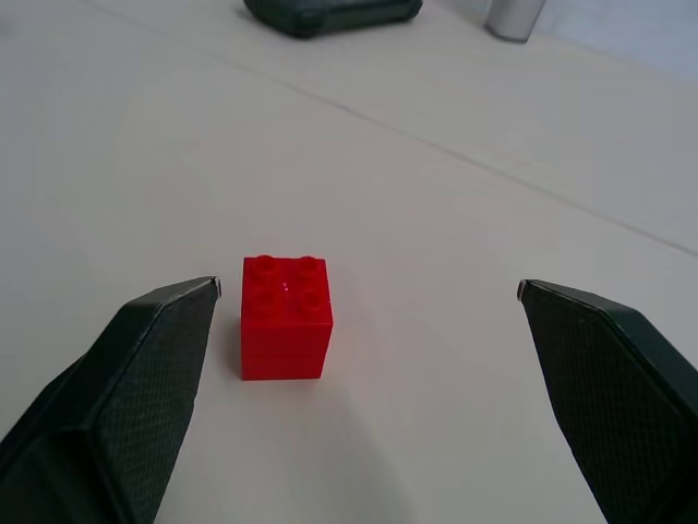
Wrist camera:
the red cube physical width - 3.0 centimeters
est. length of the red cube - 4.5 centimeters
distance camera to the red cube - 14.1 centimeters
